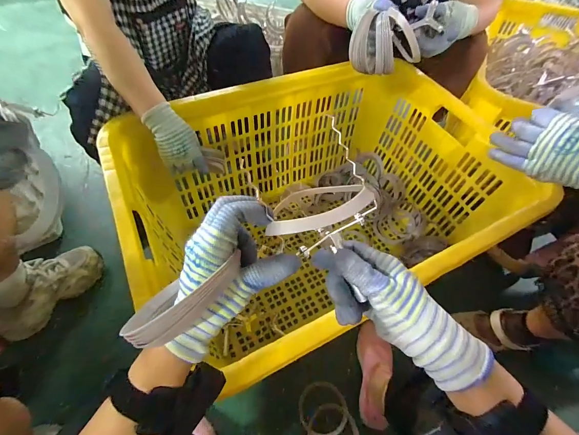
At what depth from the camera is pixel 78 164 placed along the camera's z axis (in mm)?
1079

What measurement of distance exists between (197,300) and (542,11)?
1788mm

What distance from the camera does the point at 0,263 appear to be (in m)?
0.606

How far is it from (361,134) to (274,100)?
398 millimetres

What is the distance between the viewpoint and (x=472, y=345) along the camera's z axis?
0.803 ft

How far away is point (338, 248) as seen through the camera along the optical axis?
0.963 feet

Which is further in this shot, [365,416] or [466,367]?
[365,416]

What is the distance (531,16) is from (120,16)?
5.179 feet

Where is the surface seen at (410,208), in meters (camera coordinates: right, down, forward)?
(0.406, -0.032, 0.969)

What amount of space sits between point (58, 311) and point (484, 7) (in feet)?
4.688

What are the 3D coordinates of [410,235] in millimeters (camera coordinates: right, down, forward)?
(403, 59, 957)

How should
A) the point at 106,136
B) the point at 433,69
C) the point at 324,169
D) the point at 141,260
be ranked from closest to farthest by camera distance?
the point at 141,260 → the point at 106,136 → the point at 433,69 → the point at 324,169

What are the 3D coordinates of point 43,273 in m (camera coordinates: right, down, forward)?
(-0.611, 0.138, 0.717)

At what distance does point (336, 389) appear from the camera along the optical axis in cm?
70.3

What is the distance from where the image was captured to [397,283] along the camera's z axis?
0.854 ft

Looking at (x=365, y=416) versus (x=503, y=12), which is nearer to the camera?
(x=365, y=416)

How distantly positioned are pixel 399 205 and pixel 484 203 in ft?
0.943

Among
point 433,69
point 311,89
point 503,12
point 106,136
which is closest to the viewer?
point 106,136

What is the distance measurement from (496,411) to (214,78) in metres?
0.889

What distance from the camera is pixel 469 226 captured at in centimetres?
80.1

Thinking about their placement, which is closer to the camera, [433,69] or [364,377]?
[364,377]

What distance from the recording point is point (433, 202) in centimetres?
89.2

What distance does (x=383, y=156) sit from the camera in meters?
1.011
